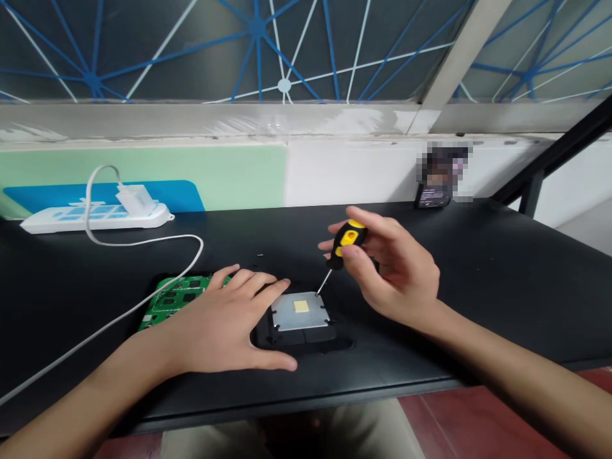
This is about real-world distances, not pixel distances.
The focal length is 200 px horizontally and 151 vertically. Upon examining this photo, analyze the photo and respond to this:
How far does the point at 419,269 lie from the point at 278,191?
0.34m

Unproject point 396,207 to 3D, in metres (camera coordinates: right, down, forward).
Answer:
(0.208, -0.071, 0.524)

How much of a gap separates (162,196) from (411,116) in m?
0.55

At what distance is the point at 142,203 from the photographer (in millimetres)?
318

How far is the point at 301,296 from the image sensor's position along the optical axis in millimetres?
262

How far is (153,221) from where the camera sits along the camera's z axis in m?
0.34

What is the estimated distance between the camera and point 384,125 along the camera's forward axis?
1.430 feet

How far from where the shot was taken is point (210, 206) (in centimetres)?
42.4

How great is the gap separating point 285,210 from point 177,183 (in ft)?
0.77

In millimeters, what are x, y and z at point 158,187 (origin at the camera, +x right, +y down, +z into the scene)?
(-297, -113, 363)

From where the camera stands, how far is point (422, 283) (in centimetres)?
16.5

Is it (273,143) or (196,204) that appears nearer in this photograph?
(273,143)

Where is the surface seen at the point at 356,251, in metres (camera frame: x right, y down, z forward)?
(0.038, 0.023, 0.170)

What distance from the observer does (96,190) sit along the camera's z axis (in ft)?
1.15

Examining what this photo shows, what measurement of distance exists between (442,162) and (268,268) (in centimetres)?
42.7

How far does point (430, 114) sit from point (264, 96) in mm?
328

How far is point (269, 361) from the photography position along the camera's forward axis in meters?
0.19

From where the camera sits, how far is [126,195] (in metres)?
0.29

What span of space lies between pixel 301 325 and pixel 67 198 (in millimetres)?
531
